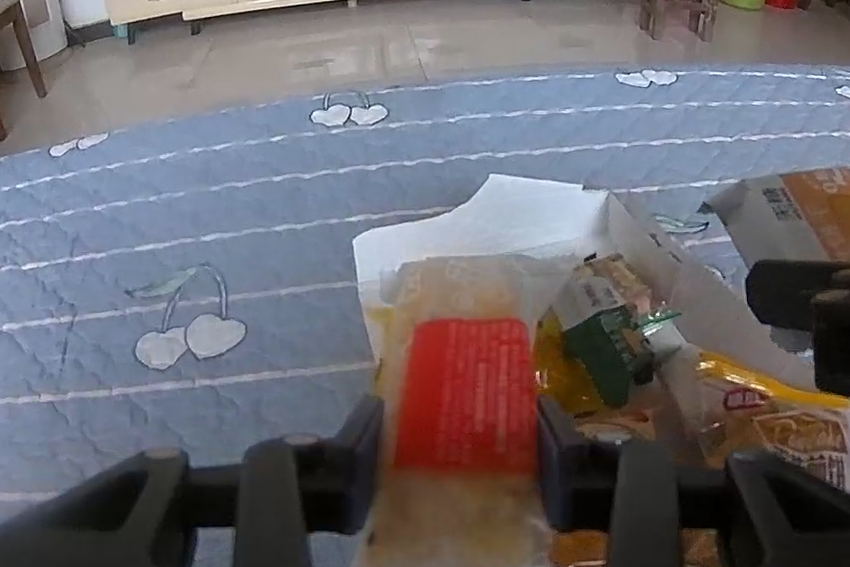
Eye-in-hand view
### Determine whether the red label is wider than 1.3 centimetres. Return a boolean.
true

### Of the blue quilted cloth and the red label, which has the smaller depth?
red label

### What distance separates the green packet located at [612, 340] from the blue quilted cloth located at [84, 264]? Use centimeters. Just the number.
33

